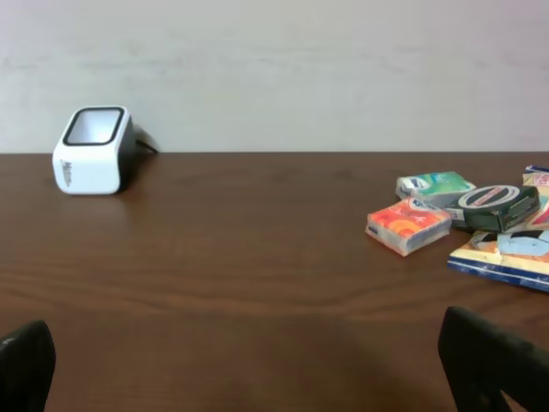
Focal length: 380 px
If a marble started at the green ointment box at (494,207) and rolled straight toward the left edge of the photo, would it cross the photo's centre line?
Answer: yes
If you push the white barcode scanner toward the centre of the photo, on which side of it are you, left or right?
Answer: left
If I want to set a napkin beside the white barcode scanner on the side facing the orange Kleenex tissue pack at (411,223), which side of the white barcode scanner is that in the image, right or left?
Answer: right
